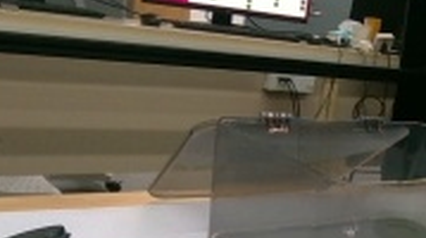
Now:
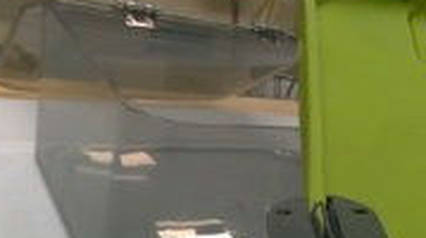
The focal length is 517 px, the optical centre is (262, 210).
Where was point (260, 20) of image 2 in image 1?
[321, 118]
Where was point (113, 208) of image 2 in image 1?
out of view
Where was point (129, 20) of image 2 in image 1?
[271, 127]
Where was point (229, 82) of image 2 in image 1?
[344, 166]
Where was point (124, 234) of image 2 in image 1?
out of view
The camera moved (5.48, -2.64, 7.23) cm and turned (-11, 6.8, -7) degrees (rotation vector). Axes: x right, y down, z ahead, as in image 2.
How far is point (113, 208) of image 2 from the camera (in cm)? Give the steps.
Same point in image 1: out of view, so can't triangulate
Estimated depth ~ 20.9 cm
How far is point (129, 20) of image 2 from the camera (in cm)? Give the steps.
Same point in image 1: (271, 127)
Lens distortion: small
Corrected for the turn = (271, 127) rotated by (11, -6.8, 7) degrees = (225, 18)
Disparity in x = 225 - 129 = 96 px
Pixels from centre = 225 - 262 = -37 px
Depth = (focal length * move right - pixels from centre * move ahead) / disparity = (517 * 5.48 - (-37) * 7.23) / 96 = (2833.16 - (-267.51)) / 96 = 3100.67 / 96 = 32.3 cm
